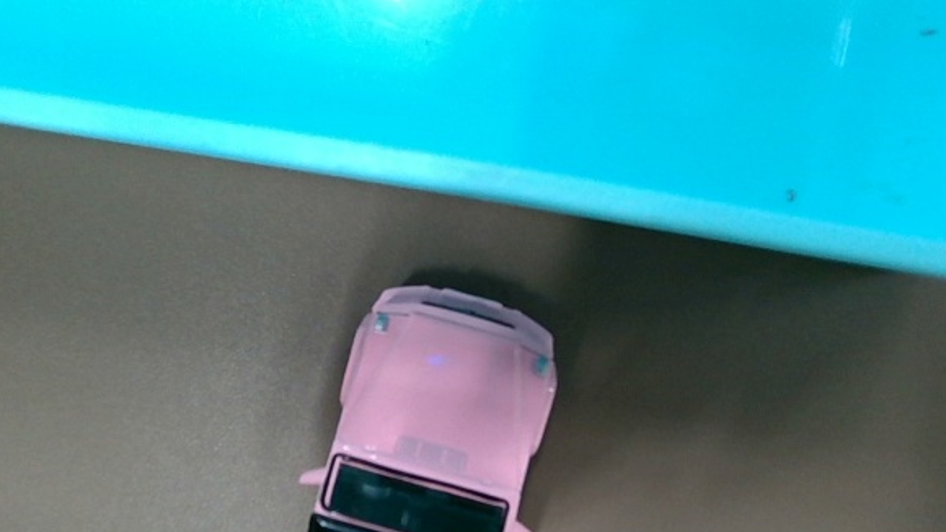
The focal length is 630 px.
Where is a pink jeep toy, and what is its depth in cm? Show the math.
Pixel: (450, 381)
Opposite edges: (340, 392), (538, 442)
Size in the image = √((538 − 340)² + (442 − 392)²) = 204 px
Real size ≈ 4.7 cm
Depth = focal length × real size / size in the image = 630 × 4.7 / 204 = 14.5 cm
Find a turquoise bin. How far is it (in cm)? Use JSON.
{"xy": [751, 95], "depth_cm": 16.8}
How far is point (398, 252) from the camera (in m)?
0.18
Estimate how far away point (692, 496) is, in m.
0.19
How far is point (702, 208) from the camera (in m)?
0.10
